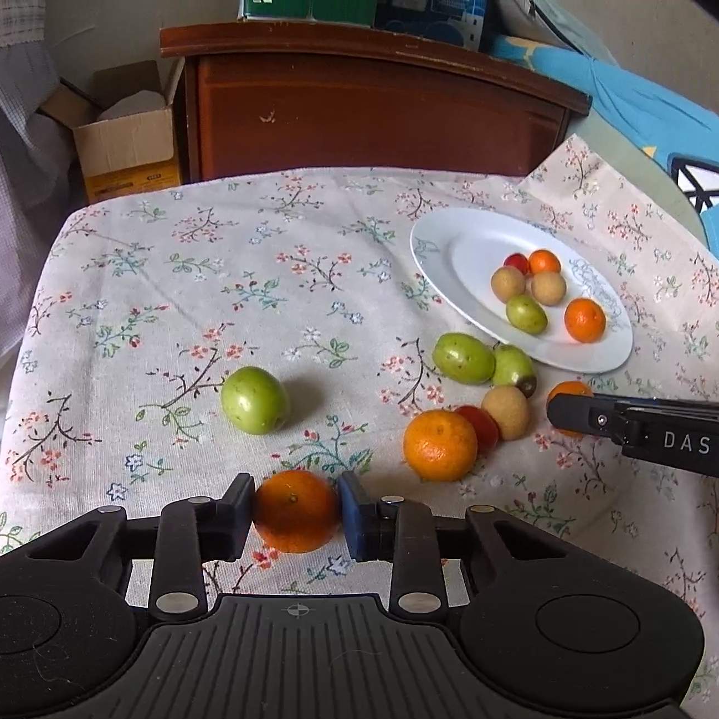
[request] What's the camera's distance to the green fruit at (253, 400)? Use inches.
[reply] It's 7.2 in away.
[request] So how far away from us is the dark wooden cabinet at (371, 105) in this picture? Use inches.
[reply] Maybe 13.2 in.
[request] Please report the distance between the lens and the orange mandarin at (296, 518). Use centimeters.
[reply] 13.4 cm or so.
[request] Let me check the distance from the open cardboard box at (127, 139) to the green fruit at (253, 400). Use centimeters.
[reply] It comes to 41.6 cm.
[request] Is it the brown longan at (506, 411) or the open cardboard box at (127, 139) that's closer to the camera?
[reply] Looks like the brown longan.
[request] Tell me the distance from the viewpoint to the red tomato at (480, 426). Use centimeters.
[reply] It's 18.9 cm away.
